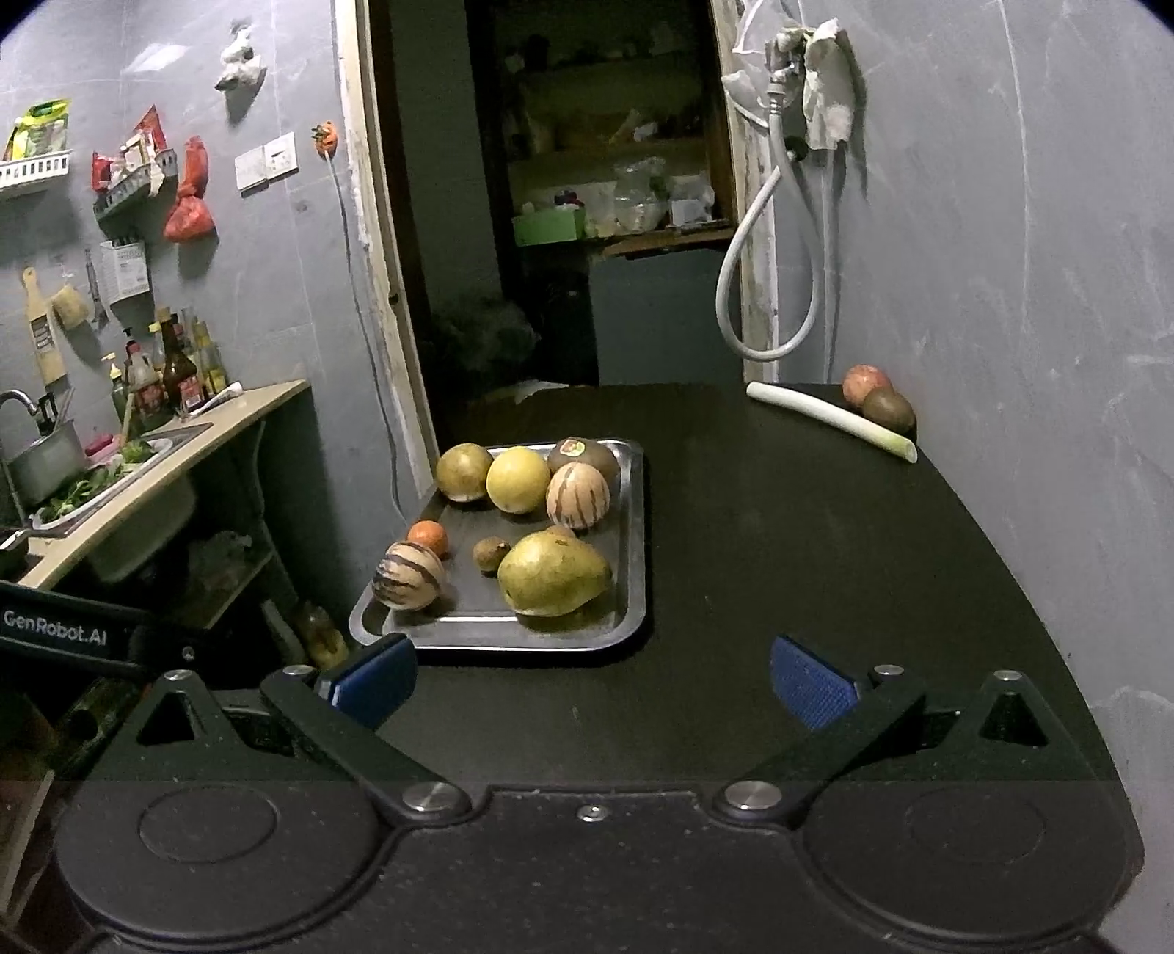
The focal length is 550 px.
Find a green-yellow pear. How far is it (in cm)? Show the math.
Position in the image: (555, 573)
Endpoints: (503, 597), (597, 550)
Span in the image = √((597 - 503)² + (597 - 550)²) = 105 px
Actual span ≈ 6.8 cm
Depth = focal length × actual span / span in the image = 550 × 6.8 / 105 = 35.6 cm
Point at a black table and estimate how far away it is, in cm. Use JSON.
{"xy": [807, 551], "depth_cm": 39.7}
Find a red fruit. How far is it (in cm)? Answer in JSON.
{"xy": [865, 382], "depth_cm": 58.7}
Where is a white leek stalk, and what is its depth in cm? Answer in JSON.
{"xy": [833, 420], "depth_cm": 57.3}
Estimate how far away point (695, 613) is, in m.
0.36
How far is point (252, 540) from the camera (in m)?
1.17
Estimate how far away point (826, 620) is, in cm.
33.2
